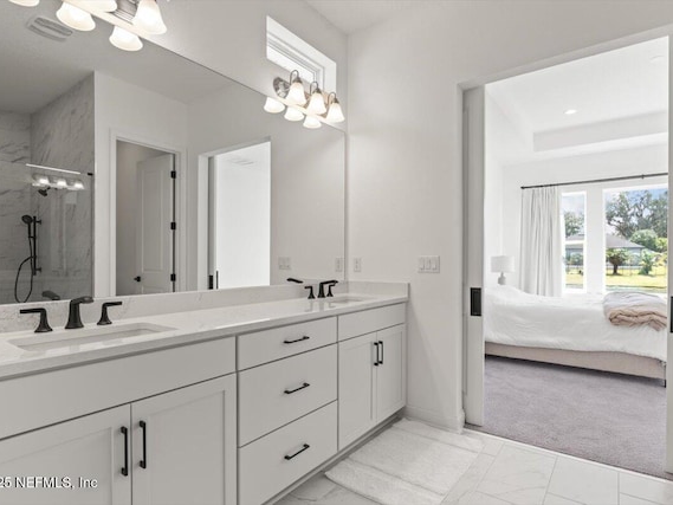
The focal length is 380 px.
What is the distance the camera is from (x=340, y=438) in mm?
2057

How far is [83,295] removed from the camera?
1.60m

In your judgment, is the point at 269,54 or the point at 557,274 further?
the point at 557,274

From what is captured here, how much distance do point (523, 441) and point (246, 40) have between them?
292cm

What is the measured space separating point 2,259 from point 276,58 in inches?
79.8

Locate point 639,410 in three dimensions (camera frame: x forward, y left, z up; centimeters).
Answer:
(278, -223, -117)

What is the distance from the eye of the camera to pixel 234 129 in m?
2.26

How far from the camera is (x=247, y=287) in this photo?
2.33 m

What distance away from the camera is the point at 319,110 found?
2.64 m

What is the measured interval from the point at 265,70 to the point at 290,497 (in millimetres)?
2362

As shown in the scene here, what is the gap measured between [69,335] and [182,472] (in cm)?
65

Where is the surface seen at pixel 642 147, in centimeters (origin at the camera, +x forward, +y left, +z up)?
(541, -439, 151)

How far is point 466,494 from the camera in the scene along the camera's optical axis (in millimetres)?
1813

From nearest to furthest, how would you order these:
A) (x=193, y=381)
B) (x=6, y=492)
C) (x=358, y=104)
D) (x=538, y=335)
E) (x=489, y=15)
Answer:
(x=6, y=492), (x=193, y=381), (x=489, y=15), (x=358, y=104), (x=538, y=335)

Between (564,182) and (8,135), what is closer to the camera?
(8,135)

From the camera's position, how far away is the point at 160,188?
75.1 inches

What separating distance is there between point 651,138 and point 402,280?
4598mm

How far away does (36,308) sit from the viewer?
1454 millimetres

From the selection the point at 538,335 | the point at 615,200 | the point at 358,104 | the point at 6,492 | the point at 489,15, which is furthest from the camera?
the point at 615,200

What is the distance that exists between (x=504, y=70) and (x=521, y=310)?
262cm

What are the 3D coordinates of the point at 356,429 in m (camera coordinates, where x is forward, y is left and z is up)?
(2.18, -0.12, -1.01)

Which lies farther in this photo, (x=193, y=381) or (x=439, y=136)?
(x=439, y=136)

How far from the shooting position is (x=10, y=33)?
4.78ft
